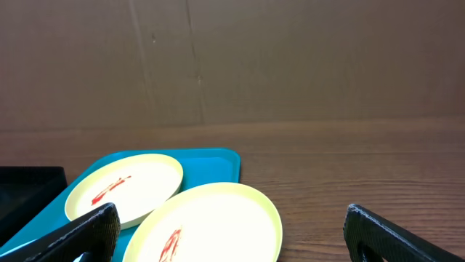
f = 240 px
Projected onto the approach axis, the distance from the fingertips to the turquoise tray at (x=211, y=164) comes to 13 in.
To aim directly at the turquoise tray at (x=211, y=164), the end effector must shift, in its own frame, down.
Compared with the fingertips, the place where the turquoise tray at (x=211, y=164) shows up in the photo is higher.
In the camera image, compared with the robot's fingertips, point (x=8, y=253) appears lower.
